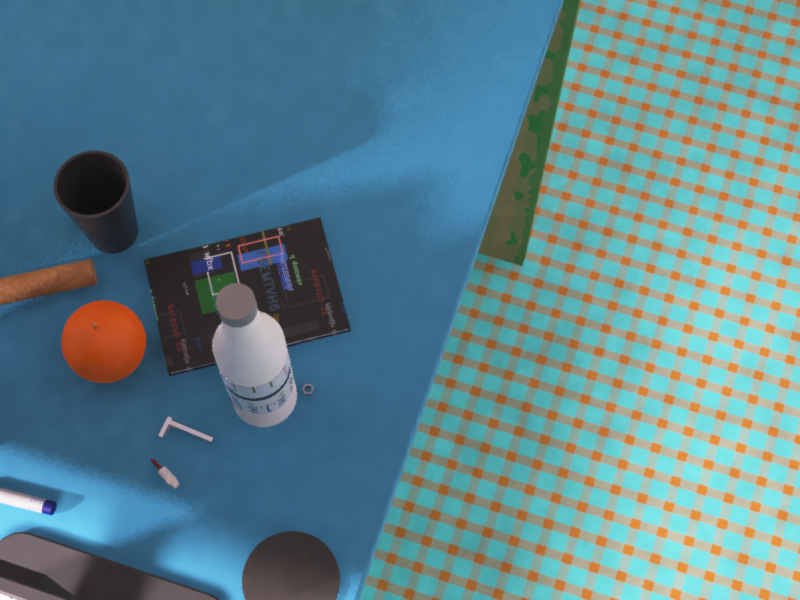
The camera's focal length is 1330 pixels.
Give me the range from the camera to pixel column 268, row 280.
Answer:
1.25 m
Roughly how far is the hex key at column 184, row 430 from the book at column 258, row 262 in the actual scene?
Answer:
0.18 m
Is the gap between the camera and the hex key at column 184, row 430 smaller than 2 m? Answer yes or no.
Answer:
Yes
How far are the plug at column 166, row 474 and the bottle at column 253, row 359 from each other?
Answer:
0.18 m
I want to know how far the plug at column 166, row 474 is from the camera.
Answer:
1.18 m
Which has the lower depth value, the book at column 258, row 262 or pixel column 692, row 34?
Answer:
The book at column 258, row 262
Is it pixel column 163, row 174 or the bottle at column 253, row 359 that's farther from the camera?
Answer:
Pixel column 163, row 174
